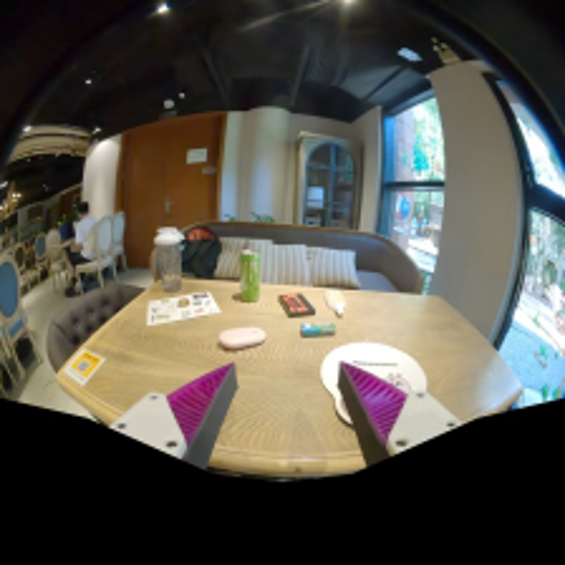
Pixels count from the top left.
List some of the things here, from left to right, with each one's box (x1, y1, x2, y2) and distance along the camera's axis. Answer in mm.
white chair: [76, 217, 119, 295]; 1943 mm
white chair: [111, 212, 126, 270]; 2472 mm
white printed paper sheet: [146, 293, 222, 325]; 611 mm
clear plastic water bottle: [154, 227, 184, 293]; 615 mm
black backpack: [182, 227, 222, 280]; 1491 mm
striped cushion: [214, 237, 272, 280]; 1469 mm
pink oval case: [219, 328, 267, 351]; 451 mm
green can: [240, 250, 260, 303]; 617 mm
striped cushion: [250, 240, 313, 285]; 1429 mm
black and red box: [280, 293, 315, 318]; 619 mm
teal small tube: [300, 323, 335, 338]; 507 mm
striped cushion: [308, 247, 361, 290]; 1403 mm
white small bottle: [325, 290, 346, 318]; 664 mm

